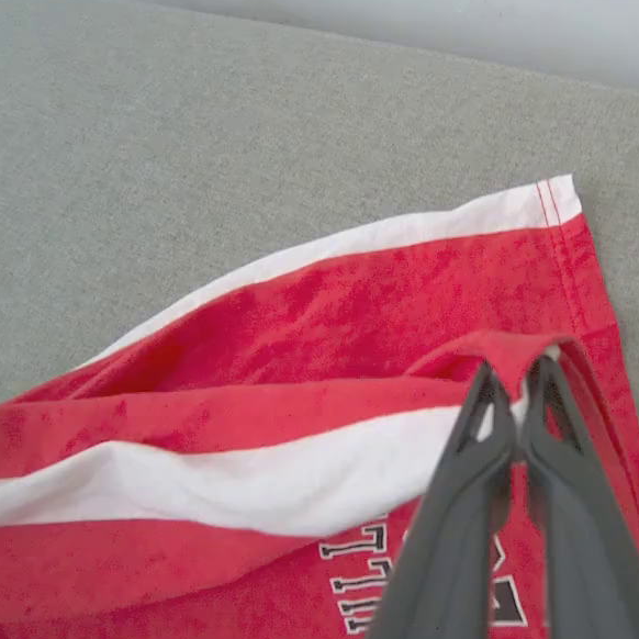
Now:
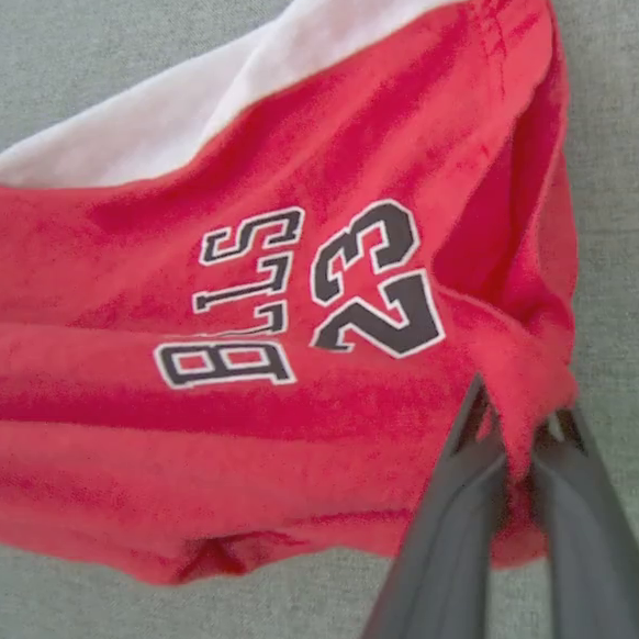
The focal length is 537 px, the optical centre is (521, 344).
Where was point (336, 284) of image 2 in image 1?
out of view
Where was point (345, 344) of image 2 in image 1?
out of view
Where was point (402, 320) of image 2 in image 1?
out of view
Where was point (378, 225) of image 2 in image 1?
out of view
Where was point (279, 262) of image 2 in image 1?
out of view
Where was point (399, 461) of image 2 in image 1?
out of view
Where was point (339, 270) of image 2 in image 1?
out of view
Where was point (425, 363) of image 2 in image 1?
out of view
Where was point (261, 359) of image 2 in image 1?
out of view
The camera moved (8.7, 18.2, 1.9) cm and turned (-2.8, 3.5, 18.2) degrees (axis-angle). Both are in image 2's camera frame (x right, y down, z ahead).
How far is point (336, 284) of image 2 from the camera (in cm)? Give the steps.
Same point in image 1: out of view, so can't triangulate
Depth: about 14.3 cm
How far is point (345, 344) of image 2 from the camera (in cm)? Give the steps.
Same point in image 1: out of view, so can't triangulate
Depth: about 13.8 cm
